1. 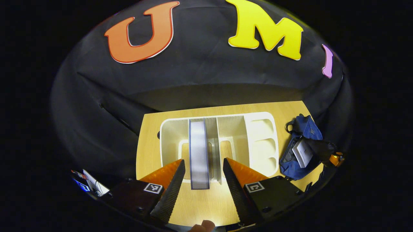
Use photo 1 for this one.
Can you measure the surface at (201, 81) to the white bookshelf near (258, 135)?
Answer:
289mm
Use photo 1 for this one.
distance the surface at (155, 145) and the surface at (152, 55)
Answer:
399mm
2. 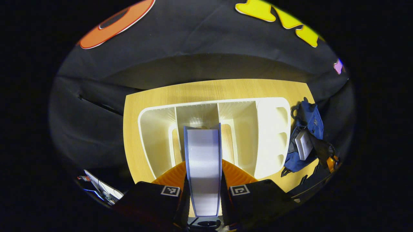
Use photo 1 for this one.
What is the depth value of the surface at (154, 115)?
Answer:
484mm
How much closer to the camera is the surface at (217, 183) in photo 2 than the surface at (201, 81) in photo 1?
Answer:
272mm
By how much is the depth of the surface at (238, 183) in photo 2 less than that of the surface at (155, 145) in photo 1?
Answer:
314mm
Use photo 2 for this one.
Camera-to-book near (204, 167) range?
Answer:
100mm
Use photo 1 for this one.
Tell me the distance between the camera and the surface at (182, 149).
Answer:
372mm
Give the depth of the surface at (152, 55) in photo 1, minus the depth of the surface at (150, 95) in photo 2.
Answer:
-116mm
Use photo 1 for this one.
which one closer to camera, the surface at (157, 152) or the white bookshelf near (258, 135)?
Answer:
the white bookshelf near (258, 135)
